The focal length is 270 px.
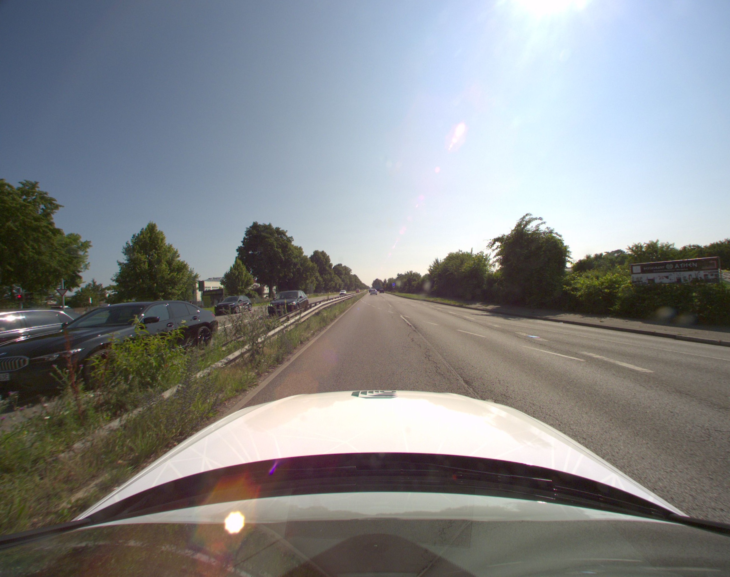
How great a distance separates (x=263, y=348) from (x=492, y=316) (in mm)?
13950

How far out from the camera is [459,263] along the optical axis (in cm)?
3340

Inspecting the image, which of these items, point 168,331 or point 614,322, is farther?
point 614,322

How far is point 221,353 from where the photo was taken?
544 cm

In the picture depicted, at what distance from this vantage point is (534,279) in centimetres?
1910

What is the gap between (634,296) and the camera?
13078mm

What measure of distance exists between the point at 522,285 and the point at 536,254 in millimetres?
2364

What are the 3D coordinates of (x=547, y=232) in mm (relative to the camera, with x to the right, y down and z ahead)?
(12475, -3744, 19199)

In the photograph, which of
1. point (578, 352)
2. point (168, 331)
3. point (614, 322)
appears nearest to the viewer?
point (168, 331)

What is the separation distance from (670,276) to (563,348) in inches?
405

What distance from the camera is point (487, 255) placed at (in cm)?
2665

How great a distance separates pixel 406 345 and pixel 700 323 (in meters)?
12.5

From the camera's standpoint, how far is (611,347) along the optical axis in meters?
7.26

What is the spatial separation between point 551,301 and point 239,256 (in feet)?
171

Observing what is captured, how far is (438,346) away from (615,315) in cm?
1226

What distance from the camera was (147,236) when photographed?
31597 millimetres

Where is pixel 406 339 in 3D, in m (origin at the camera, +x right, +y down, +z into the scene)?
(1.10, 1.56, 8.16)

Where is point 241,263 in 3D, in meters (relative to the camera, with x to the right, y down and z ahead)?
(-22.04, -4.04, 46.74)

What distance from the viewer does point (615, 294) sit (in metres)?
14.4

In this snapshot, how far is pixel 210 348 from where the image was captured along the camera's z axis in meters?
6.24

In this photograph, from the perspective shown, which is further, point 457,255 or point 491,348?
point 457,255

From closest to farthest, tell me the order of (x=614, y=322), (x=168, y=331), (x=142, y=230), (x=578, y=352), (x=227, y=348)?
(x=168, y=331) < (x=227, y=348) < (x=578, y=352) < (x=614, y=322) < (x=142, y=230)

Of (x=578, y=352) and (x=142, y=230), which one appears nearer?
(x=578, y=352)
